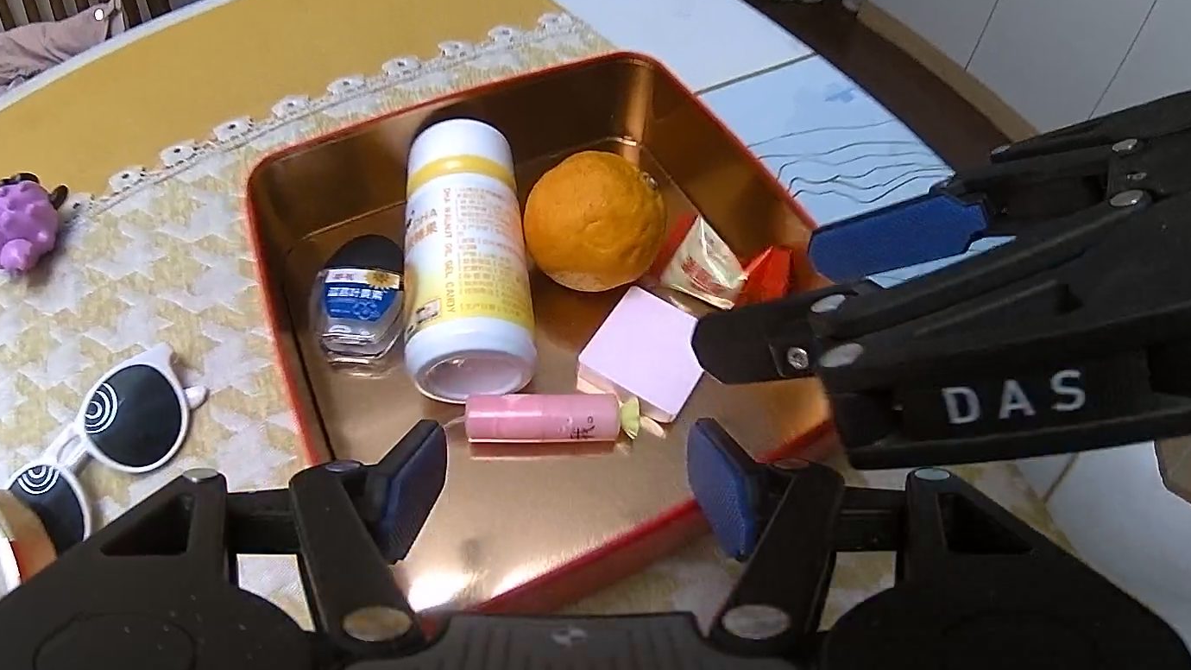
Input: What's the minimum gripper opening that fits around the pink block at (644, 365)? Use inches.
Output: Roughly 1.7 inches.
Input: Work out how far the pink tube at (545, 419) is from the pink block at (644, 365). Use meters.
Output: Close to 0.043 meters.
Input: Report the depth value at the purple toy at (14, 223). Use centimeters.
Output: That's 23.6 centimeters.
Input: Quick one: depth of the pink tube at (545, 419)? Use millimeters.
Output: About 214 millimeters.
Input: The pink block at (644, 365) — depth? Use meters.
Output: About 0.233 meters from the camera.
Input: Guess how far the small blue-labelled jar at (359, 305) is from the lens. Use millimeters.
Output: I'd say 235 millimeters.
